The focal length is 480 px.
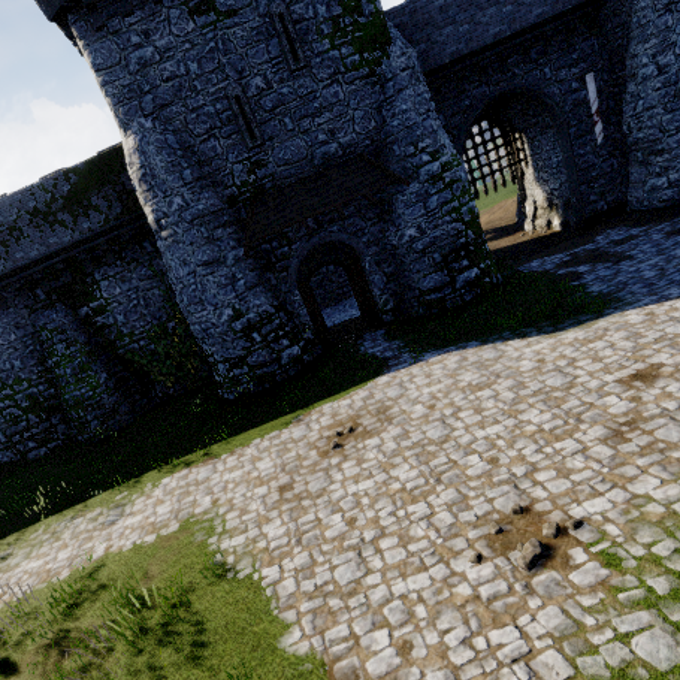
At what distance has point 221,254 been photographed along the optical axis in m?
17.2

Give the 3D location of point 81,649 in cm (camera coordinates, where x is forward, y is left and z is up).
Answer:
(755, 454, -545)

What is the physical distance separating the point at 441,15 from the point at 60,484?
75.4 feet

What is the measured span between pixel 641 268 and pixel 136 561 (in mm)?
16399

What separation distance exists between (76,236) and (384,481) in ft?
54.5

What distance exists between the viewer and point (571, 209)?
2438 centimetres

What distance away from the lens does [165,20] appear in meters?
15.9

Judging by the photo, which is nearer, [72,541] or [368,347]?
[72,541]

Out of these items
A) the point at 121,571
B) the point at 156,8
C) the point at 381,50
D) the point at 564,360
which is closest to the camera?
the point at 121,571

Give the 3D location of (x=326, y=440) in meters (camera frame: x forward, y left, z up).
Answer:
(11.70, 0.37, -2.52)

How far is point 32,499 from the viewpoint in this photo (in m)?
15.0

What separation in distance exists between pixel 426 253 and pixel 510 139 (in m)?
11.9

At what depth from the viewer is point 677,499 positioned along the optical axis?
6.75m

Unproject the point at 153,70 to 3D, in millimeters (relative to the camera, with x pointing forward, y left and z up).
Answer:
(16140, 6279, 8874)

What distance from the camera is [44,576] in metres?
10.3

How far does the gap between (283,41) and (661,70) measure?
1435 cm

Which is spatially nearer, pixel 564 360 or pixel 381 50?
pixel 564 360

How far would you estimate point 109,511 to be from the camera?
12.3 m

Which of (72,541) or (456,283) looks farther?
(456,283)

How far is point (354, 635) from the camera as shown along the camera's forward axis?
6.20m

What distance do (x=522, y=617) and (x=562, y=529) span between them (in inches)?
61.9

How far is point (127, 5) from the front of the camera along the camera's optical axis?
15.5 meters

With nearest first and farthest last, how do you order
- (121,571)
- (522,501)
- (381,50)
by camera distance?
(522,501)
(121,571)
(381,50)
